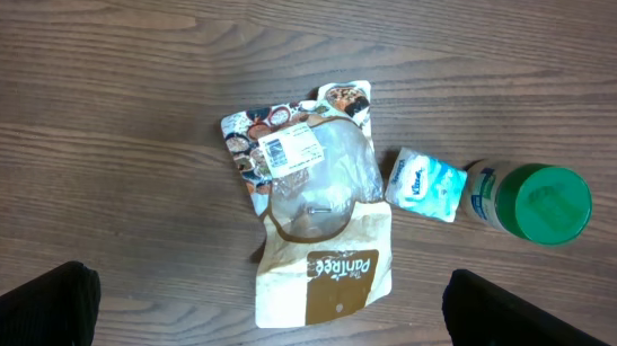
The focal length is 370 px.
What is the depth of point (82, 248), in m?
0.362
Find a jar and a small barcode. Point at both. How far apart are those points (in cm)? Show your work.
Jar: pixel (529, 198), depth ≈ 29.3 cm
Small barcode: pixel (279, 160), depth ≈ 31.6 cm
Difference across the image ≈ 20.4 cm
Depth difference = 31.6 - 29.3 = 2.3 cm
Straight-line distance = √(difference across the image² + depth difference²) = √(20.4² + 2.3²) = 20.5 cm
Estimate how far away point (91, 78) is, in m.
0.353
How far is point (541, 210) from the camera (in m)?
0.294
